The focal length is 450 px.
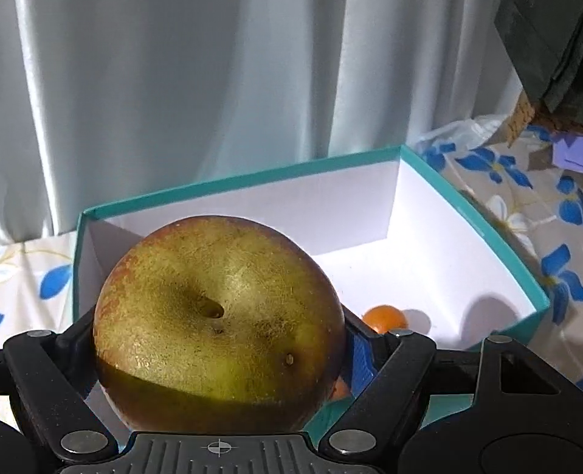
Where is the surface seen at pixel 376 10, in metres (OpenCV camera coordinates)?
(0.101, -0.245, 0.455)

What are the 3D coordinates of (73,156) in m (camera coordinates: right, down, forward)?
(-0.215, -0.079, 0.411)

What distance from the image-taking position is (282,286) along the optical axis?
10.9cm

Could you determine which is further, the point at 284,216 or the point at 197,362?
the point at 284,216

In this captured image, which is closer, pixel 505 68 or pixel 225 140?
pixel 225 140

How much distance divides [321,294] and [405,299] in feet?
1.012

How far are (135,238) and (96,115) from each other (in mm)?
139

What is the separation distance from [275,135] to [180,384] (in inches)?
18.10

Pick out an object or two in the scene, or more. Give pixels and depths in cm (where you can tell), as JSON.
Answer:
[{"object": "round green-brown apple", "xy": [217, 328], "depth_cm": 10.0}, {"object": "open teal box", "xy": [490, 237], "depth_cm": 30.9}, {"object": "small orange fruit", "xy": [384, 319]}]

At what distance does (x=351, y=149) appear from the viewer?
57.6 cm

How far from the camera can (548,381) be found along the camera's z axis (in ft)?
0.260

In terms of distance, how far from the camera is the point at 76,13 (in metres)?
0.325

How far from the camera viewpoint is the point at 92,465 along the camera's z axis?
0.055 meters

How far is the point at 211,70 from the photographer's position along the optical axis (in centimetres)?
44.2

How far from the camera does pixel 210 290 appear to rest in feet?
0.347

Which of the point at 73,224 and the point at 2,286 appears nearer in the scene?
the point at 2,286

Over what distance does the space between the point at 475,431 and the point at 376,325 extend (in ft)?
0.893

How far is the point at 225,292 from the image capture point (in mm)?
106
